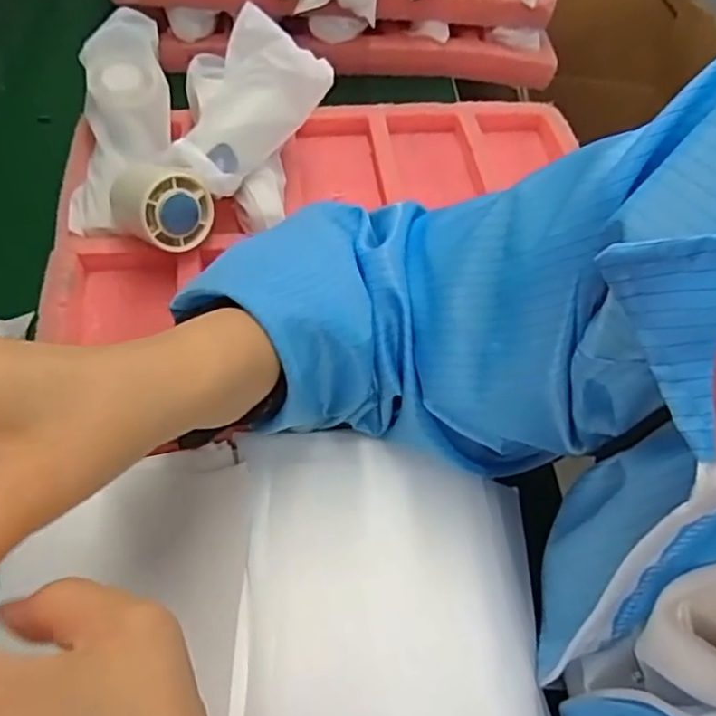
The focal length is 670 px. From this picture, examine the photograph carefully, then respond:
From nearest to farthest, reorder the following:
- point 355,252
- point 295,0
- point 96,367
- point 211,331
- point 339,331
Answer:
point 96,367, point 211,331, point 339,331, point 355,252, point 295,0

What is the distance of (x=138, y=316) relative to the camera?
1.524 ft

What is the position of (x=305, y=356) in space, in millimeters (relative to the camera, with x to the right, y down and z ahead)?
(-25, -1, 315)

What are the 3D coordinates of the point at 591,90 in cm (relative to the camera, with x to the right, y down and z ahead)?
(46.9, -53.5, 137.5)

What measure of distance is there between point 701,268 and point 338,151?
449mm

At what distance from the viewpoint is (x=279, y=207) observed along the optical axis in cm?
49.7

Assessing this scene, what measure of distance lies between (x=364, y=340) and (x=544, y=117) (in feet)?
1.308

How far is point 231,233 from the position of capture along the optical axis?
501 mm

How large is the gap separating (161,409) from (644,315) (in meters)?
0.165

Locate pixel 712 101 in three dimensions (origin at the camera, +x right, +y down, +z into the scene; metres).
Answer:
(0.122, -0.088, 0.237)

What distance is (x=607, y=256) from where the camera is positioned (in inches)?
7.72

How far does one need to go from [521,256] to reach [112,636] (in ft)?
0.696

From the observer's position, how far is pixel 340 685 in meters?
0.308

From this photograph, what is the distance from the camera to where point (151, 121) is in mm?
510

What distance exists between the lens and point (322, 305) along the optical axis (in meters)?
0.323

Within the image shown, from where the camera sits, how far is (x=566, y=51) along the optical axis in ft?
4.250

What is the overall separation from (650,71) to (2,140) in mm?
1177

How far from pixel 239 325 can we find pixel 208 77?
1.096 ft

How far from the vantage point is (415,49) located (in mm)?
676

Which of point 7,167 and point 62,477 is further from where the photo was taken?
point 7,167

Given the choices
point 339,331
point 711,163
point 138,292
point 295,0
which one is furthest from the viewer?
point 295,0

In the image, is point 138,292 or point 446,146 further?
point 446,146
